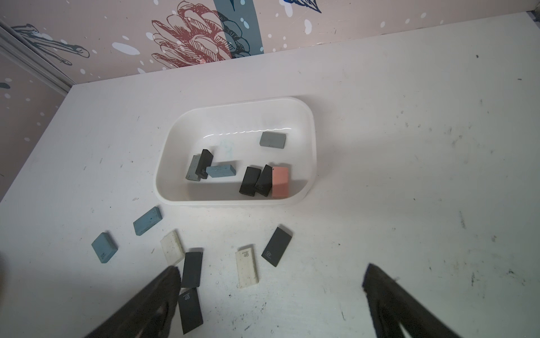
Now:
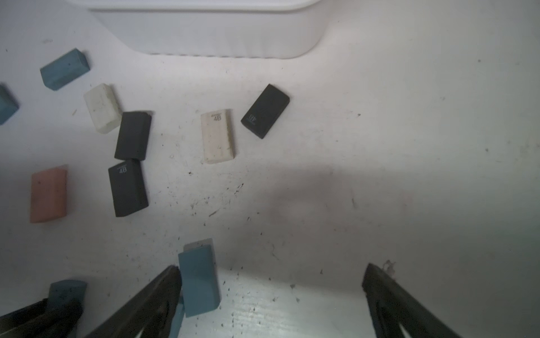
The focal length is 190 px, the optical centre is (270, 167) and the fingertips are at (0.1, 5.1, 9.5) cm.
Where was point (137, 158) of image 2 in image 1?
[195, 287]
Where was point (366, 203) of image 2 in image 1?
[352, 315]
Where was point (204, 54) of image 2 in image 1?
[234, 205]
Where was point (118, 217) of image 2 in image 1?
[184, 334]
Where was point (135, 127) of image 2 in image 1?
[194, 265]
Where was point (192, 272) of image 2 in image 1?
out of view
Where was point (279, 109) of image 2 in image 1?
[285, 244]
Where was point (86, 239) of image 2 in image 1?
out of view
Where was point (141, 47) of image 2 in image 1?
[194, 203]
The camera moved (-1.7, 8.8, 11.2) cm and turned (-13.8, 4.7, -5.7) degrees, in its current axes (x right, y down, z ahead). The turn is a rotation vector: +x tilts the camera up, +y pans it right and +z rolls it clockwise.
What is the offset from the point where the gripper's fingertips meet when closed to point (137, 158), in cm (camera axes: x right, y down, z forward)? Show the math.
Match in image 1: (195, 287)
Lens distortion: small, but non-square pixels can throw off triangulation
Estimated depth ~ 17.9 cm
Right of the camera = (x - centre x) * depth / focal length = (137 - 270) * 17.9 / 190 = -12.5 cm
Down from the camera = (y - centre y) * depth / focal length = (158 - 167) * 17.9 / 190 = -0.8 cm
From the fingertips = (right, down, depth) - fingertips = (-12.5, -0.8, 17.9) - (0.1, 5.1, 9.5) = (-12.6, -5.9, 8.4) cm
If I closed now, would that point be between the fingertips? no
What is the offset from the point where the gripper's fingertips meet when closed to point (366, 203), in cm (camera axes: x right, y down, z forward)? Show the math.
Match in image 1: (352, 315)
Lens distortion: small
Corrected for the turn = (352, 315) rotated by (13.8, -4.7, 5.7) degrees = (314, 255)
Shift in x = 314 - 366 = -52 px
Pixels from centre = 314 - 270 = 44 px
Depth = (focal length * move right - pixels from centre * move ahead) / shift = (190 * (-1.7) - 44 * 11.2) / (-52) = (-323 - 492.8) / (-52) = -815.8 / (-52) = 15.7 cm
Right of the camera ~ 8.0 cm
Down from the camera ~ 2.8 cm
From the fingertips = (right, down, depth) - fingertips = (8.0, 2.8, 15.7) - (0.1, 5.1, 9.5) = (7.9, -2.3, 6.2) cm
If I closed now, would that point be between the fingertips? no
